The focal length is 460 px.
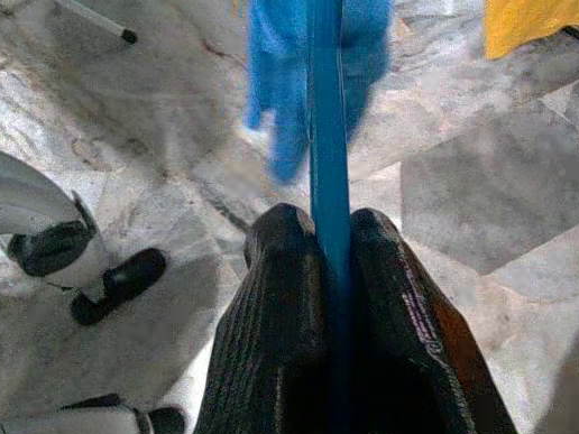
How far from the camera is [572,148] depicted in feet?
3.300

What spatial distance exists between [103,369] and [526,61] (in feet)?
3.776

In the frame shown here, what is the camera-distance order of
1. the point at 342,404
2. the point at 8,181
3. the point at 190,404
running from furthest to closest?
the point at 190,404 → the point at 8,181 → the point at 342,404

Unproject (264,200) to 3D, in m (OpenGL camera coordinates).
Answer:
(-0.051, 0.034, -0.907)

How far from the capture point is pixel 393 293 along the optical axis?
0.068 metres

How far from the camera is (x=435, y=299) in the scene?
2.71 inches

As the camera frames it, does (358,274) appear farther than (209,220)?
No

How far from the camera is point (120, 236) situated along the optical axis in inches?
34.20

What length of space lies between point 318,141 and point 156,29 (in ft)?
3.644

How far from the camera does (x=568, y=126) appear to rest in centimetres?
102.8

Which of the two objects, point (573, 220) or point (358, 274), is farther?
point (573, 220)

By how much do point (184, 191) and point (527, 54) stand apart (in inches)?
35.25

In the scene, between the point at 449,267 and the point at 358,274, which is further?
the point at 449,267

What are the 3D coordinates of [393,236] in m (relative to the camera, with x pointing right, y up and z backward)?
(0.018, -0.003, -0.080)

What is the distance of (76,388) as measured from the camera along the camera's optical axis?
0.775 metres

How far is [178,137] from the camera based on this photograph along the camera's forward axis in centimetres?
95.6

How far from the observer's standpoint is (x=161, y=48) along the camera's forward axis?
1045mm

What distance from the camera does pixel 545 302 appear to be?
87.3 cm

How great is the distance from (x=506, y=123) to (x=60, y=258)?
94.2cm

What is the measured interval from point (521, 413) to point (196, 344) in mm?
589

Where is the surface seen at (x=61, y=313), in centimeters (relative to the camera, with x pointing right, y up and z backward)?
(-41.0, -17.3, -82.0)

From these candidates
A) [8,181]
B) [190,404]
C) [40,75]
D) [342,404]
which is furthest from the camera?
[40,75]

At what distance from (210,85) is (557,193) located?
0.789 m
